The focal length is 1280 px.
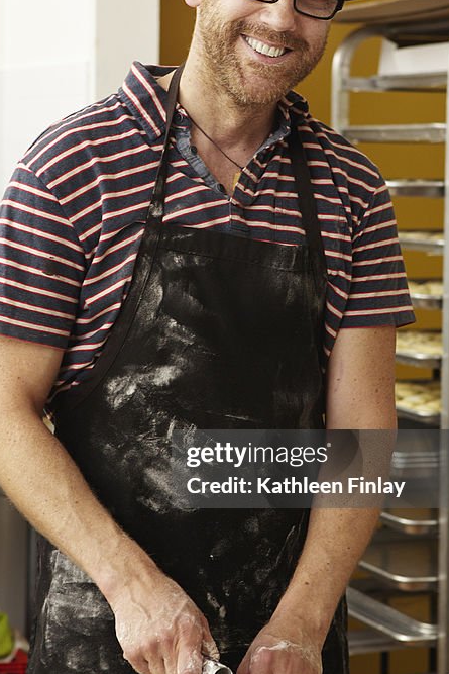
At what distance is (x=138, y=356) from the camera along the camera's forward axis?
184 centimetres

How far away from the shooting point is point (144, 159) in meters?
1.85

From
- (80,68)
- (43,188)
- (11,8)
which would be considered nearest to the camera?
(43,188)

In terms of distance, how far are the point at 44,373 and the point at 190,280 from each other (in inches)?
10.0

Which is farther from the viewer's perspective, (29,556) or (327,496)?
(29,556)

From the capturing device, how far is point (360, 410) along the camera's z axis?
6.41ft

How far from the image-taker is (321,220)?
75.9 inches

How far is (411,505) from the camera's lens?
10.8 ft

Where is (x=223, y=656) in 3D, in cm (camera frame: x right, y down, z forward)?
(0, 47, 189)

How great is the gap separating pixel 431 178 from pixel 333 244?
258cm

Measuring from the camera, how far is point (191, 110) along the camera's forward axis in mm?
1918

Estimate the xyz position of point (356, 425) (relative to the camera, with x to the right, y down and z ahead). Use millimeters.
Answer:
(202, 136, 1955)

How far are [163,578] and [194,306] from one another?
409 millimetres

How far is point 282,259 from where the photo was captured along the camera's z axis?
190 centimetres

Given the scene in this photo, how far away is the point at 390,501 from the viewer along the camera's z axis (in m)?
3.36

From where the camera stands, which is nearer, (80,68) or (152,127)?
(152,127)

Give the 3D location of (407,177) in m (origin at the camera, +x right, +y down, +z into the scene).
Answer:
(0.63, -0.55, 4.37)

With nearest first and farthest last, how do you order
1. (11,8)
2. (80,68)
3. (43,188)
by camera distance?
(43,188) → (80,68) → (11,8)

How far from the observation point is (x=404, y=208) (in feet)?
14.3

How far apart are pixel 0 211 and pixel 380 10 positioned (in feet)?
5.74

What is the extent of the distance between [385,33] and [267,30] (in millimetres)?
1841

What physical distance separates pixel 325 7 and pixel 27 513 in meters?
0.82

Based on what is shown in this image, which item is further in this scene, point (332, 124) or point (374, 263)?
point (332, 124)
